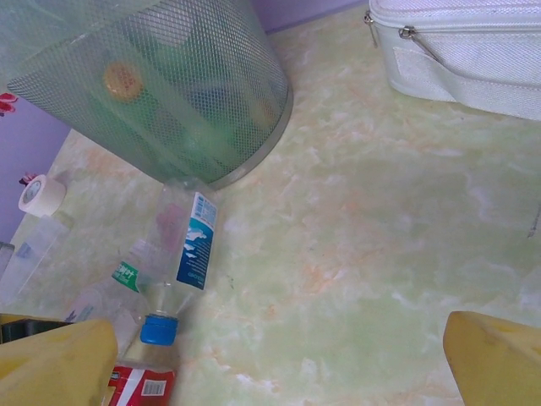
- Which vertical rule-of-thirds line is the red label near (139,384) nearer to: left or right?
- left
- Would turning the camera to the left make the bin near (169,93) drift toward the edge of the frame?
- no
